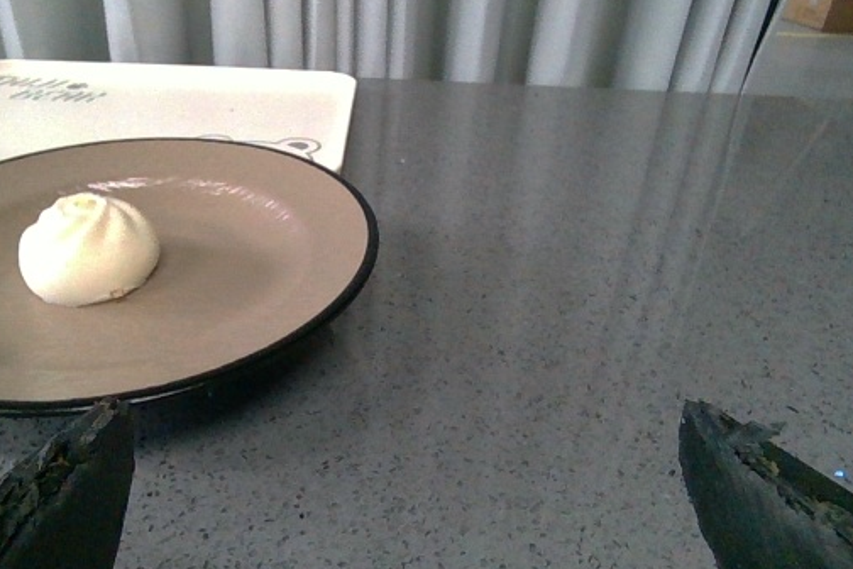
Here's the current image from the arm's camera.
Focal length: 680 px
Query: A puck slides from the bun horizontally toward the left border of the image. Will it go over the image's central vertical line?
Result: No.
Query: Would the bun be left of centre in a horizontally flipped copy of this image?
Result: No.
